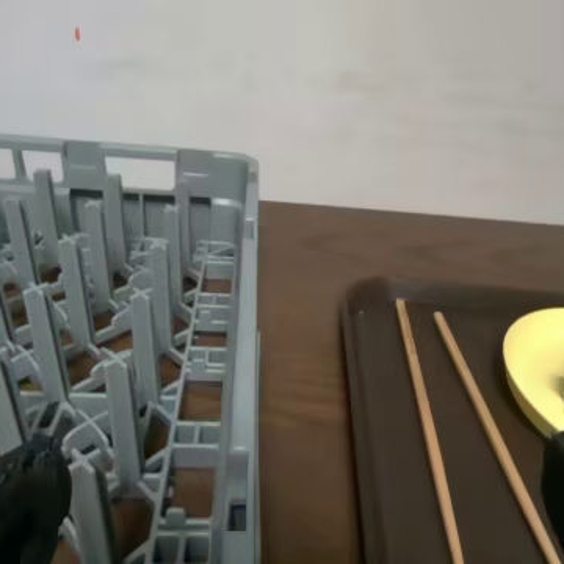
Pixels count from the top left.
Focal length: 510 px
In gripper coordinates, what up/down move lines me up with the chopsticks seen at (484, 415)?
15.3 cm down
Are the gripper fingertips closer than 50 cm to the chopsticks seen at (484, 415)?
yes
